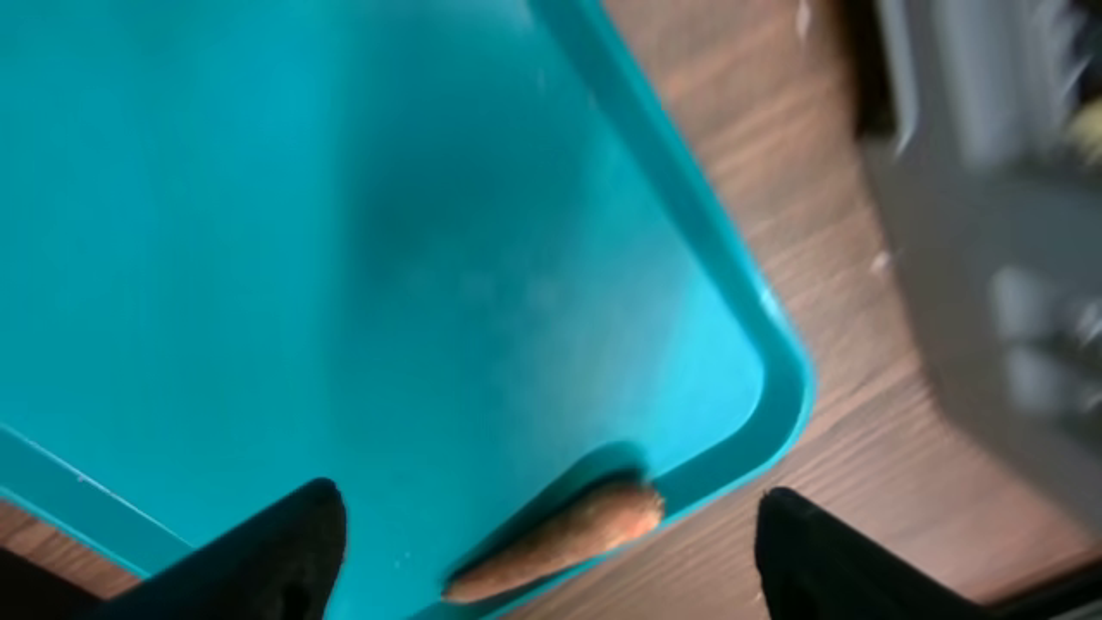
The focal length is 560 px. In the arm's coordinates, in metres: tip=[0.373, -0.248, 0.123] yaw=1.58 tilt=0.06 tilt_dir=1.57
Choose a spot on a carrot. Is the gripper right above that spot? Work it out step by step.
Carrot: at (613, 515)
Spot straight below the gripper: (532, 249)
Gap right in the picture ≈ 0.035 m
Gap up in the picture ≈ -0.121 m
Picture right, in the arm's axes = (cos(yaw), sin(yaw)) = (cos(1.58), sin(1.58)) = (-0.009, 1.000)
Picture up, in the arm's axes = (-sin(yaw), cos(yaw)) = (-1.000, -0.009)
Move = gap right × picture right + gap up × picture up = 0.035 × (-0.009, 1.000) + (-0.121) × (-1.000, -0.009) = (0.121, 0.036) m
Goal = tip + move = (0.373, -0.248) + (0.121, 0.036) = (0.494, -0.212) m
Distance to move = √(0.121² + 0.036²) = 0.126 m
Lined up (within 0.02 m)? 0.126 ≥ 0.02, so no
